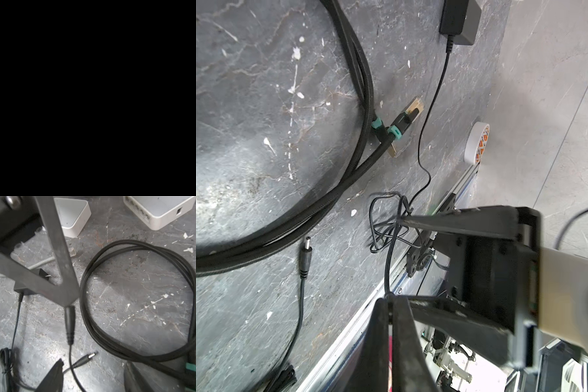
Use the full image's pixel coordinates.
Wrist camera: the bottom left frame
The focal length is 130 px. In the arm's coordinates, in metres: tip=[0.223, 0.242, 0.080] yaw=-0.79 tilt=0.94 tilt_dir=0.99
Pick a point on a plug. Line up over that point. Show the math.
Plug: at (69, 323)
Where the gripper would land: (109, 363)
Error right in the image ≈ -0.011 m
Error up in the image ≈ 0.027 m
Image right, in the arm's axes = (cos(yaw), sin(yaw)) = (cos(-0.79), sin(-0.79)) = (0.704, -0.710)
Image up, in the arm's axes = (-sin(yaw), cos(yaw)) = (0.710, 0.704)
Move = error right * image right + error up * image up = -0.011 * (0.704, -0.710) + 0.027 * (0.710, 0.704) = (0.011, 0.027) m
Goal = tip + move = (0.223, 0.242) + (0.011, 0.027) = (0.234, 0.269) m
Length of the move = sqrt(0.011^2 + 0.027^2) = 0.029 m
Lined up before moving (within 0.02 m)? 0.029 >= 0.02, so no
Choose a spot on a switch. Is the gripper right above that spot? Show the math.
Switch: at (159, 202)
Where the gripper would land: (109, 363)
Error right in the image ≈ 0.097 m
Error up in the image ≈ 0.206 m
Image right, in the arm's axes = (cos(yaw), sin(yaw)) = (cos(-0.79), sin(-0.79)) = (0.704, -0.710)
Image up, in the arm's axes = (-sin(yaw), cos(yaw)) = (0.710, 0.704)
Move = error right * image right + error up * image up = 0.097 * (0.704, -0.710) + 0.206 * (0.710, 0.704) = (0.215, 0.076) m
Goal = tip + move = (0.223, 0.242) + (0.215, 0.076) = (0.438, 0.318) m
Length of the move = sqrt(0.215^2 + 0.076^2) = 0.228 m
Lined up (within 0.02 m)? 0.228 >= 0.02, so no
